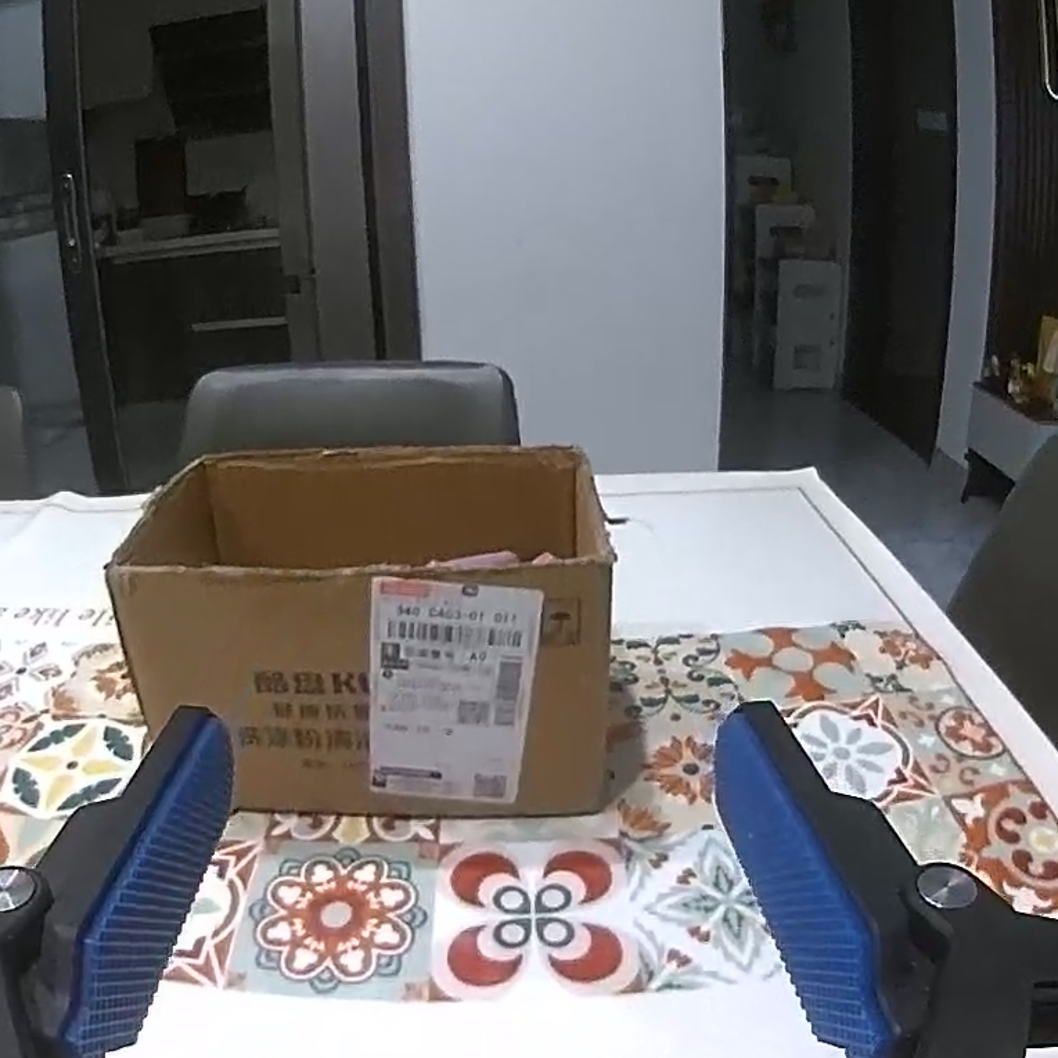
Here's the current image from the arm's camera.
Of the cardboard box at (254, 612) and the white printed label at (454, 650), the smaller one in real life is the white printed label.
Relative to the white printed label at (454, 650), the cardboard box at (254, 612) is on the left in the image.
